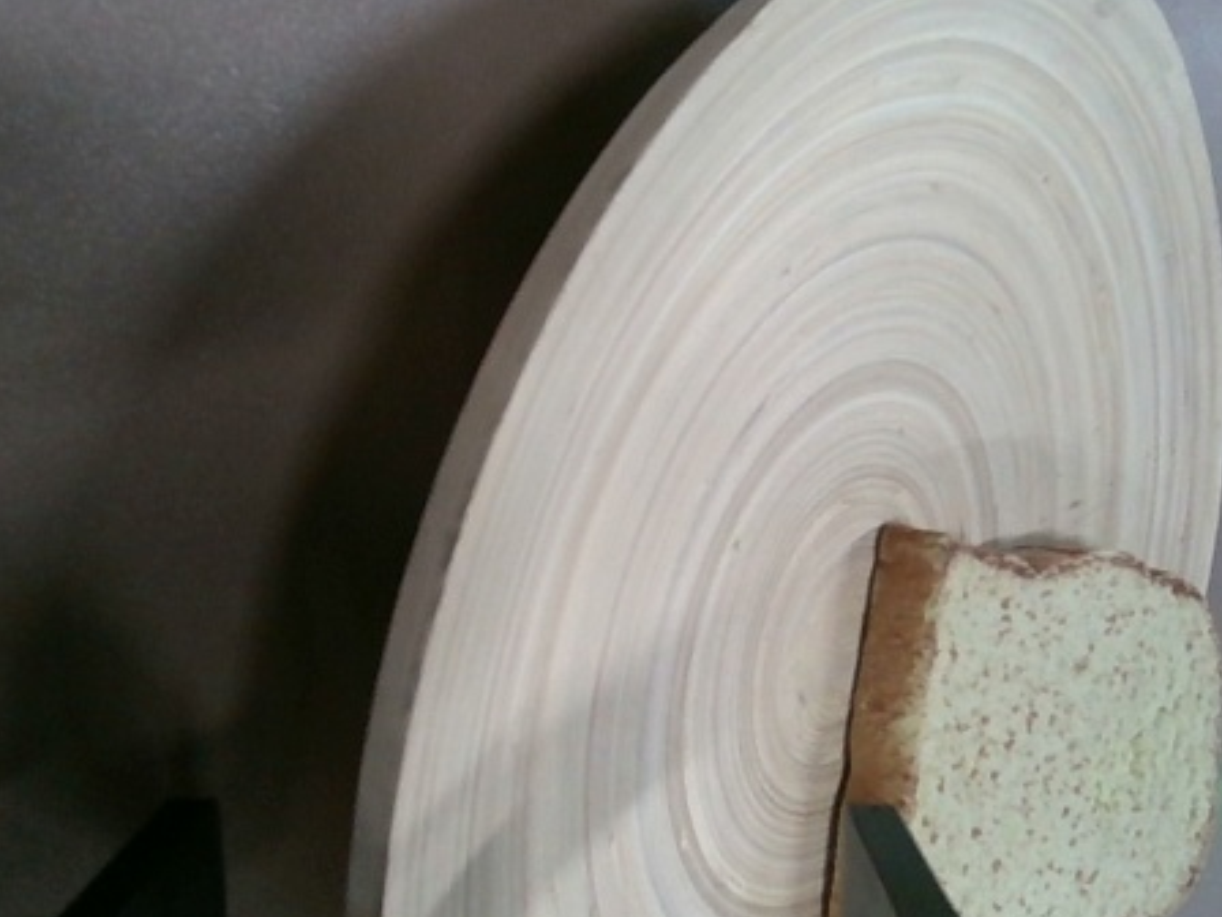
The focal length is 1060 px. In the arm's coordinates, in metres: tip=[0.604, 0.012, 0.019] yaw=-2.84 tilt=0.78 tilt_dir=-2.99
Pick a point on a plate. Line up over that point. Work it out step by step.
Plate: pixel (808, 593)
Where the gripper would land: (531, 867)
Error right in the image: about 0.088 m
Error up in the image: about 0.021 m
Image right, in the arm's axes = (cos(yaw), sin(yaw)) = (cos(-2.84), sin(-2.84)) = (-0.955, -0.297)
Image up, in the arm's axes = (-sin(yaw), cos(yaw)) = (0.297, -0.955)
Move = error right * image right + error up * image up = 0.088 * (-0.955, -0.297) + 0.021 * (0.297, -0.955) = (-0.078, -0.046) m
Target = tip + move = (0.604, 0.012) + (-0.078, -0.046) = (0.526, -0.034) m
Distance to move = sqrt((-0.078)^2 + (-0.046)^2) = 0.091 m
Lined up already (within 0.02 m)? 0.091 >= 0.02, so no
